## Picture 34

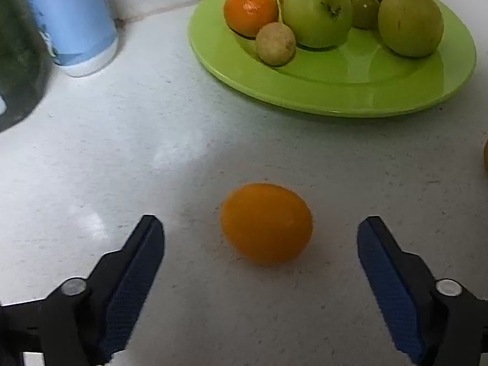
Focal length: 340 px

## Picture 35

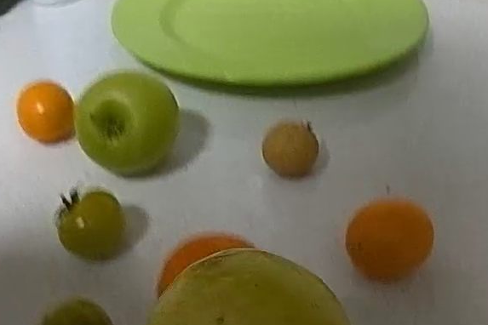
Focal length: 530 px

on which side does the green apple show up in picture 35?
left
